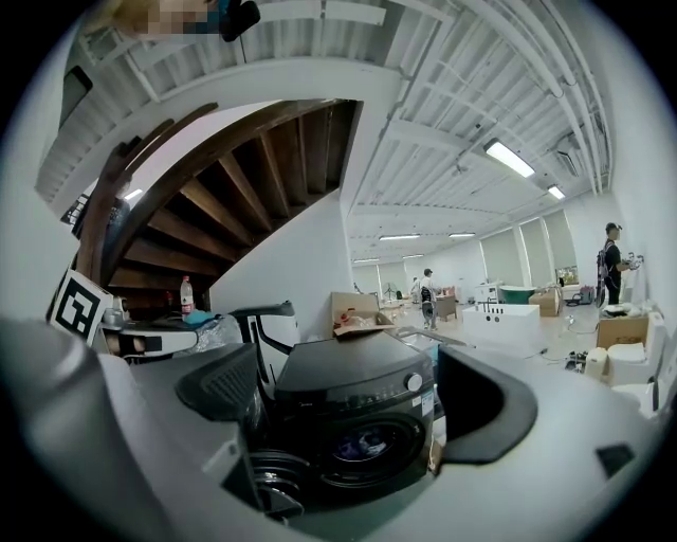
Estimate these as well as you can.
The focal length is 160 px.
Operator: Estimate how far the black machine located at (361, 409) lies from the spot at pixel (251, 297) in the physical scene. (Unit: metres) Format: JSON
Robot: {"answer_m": 1.71}
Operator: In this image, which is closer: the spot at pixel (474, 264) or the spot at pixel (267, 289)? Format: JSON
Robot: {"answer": "spot at pixel (267, 289)"}
